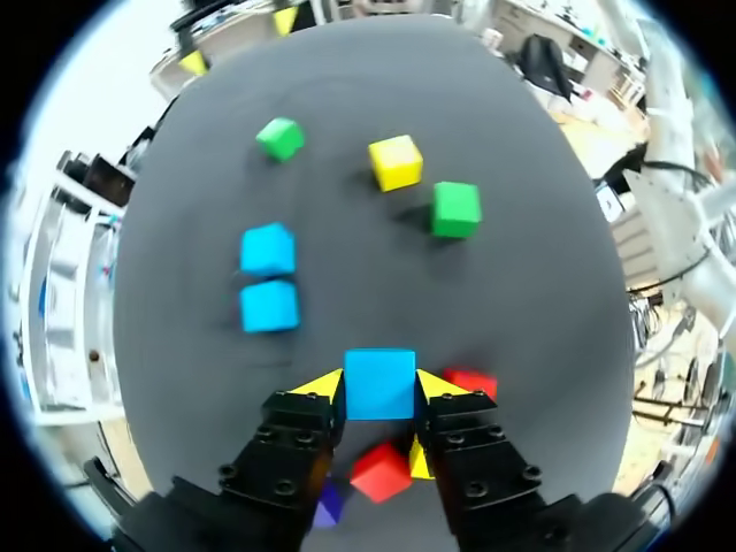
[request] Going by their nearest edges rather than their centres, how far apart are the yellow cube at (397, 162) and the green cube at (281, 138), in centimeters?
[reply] 8
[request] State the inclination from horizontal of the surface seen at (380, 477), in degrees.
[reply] 1
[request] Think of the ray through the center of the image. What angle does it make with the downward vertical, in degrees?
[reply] 14
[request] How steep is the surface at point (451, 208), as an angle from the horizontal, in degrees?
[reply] 0
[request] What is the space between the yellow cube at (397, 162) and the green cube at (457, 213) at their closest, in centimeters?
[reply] 2
